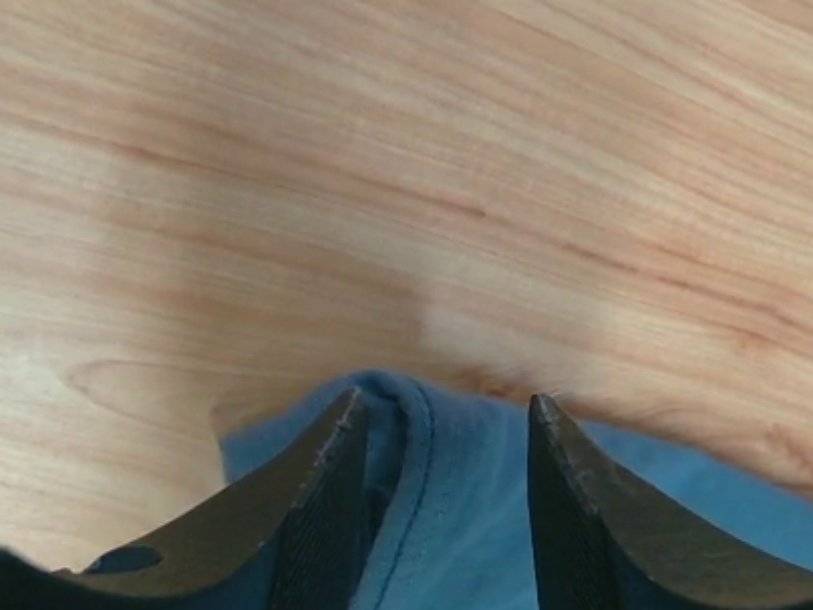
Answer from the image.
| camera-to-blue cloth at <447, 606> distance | 18.7cm. |
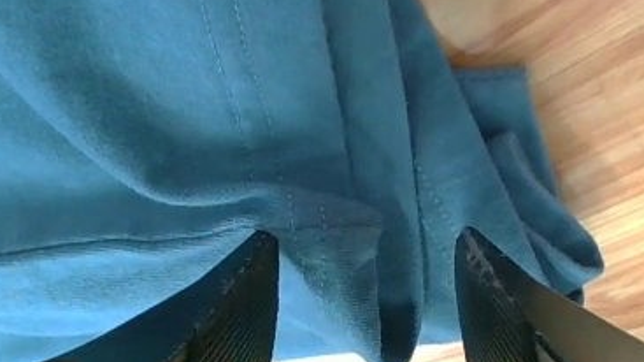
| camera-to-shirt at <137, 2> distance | 13.6cm. |
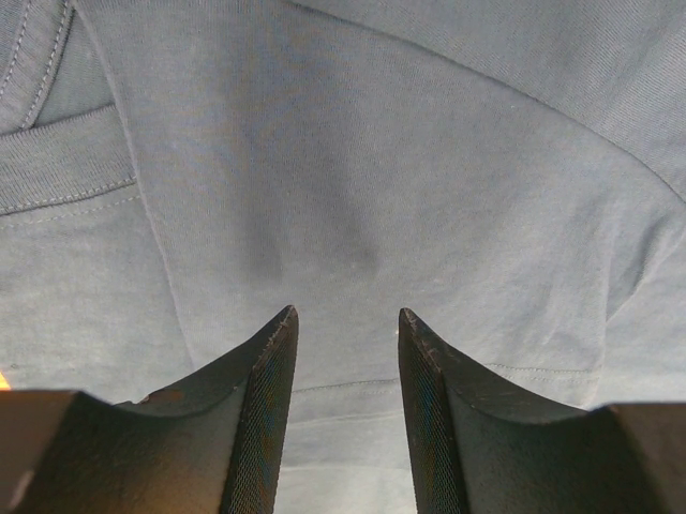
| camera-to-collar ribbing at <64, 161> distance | 13.2cm. |
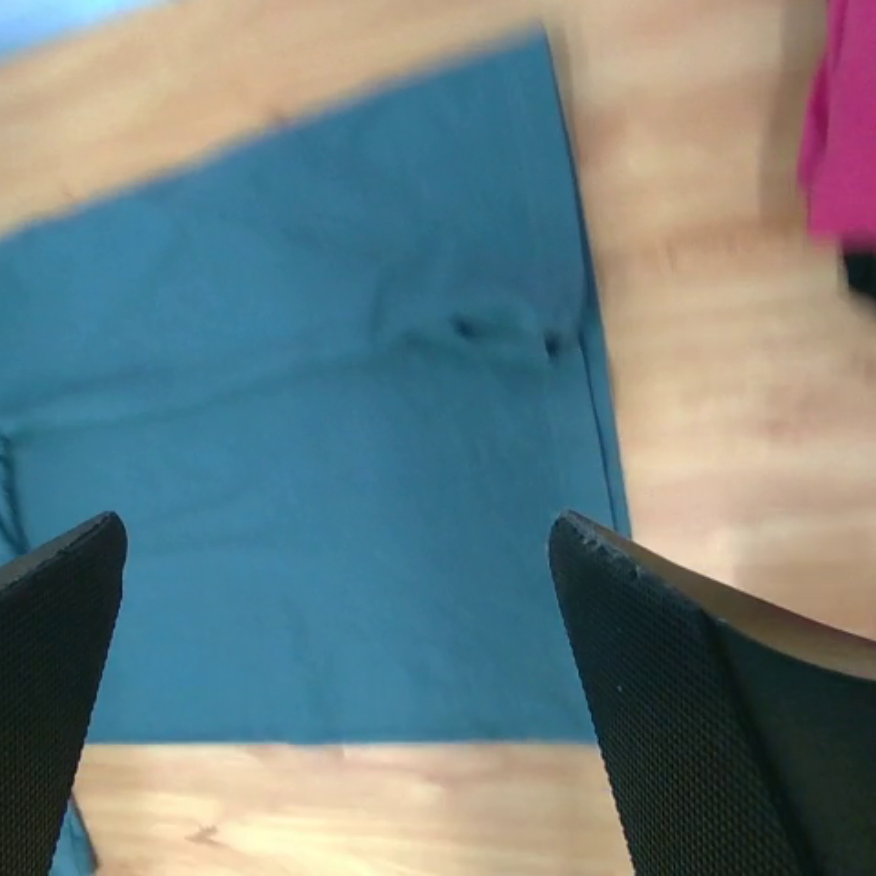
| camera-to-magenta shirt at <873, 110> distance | 23.5cm. |
